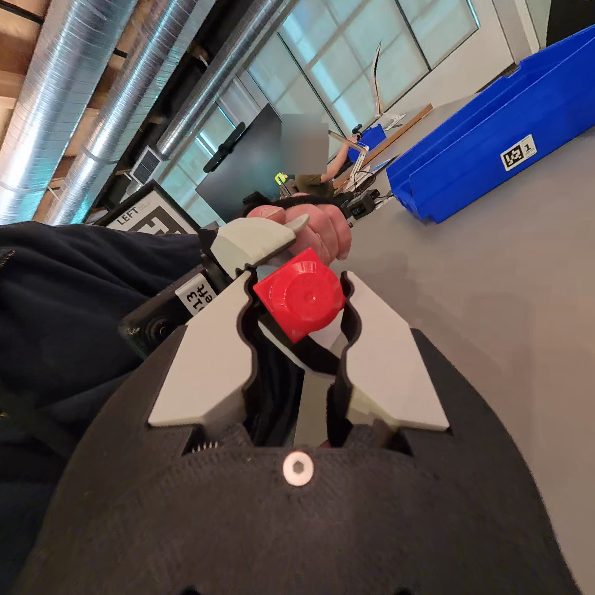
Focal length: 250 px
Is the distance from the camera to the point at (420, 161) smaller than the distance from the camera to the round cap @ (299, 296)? nope
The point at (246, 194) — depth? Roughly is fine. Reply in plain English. I'd estimate 13 ft.
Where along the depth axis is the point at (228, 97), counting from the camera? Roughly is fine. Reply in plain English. Roughly 14 ft.
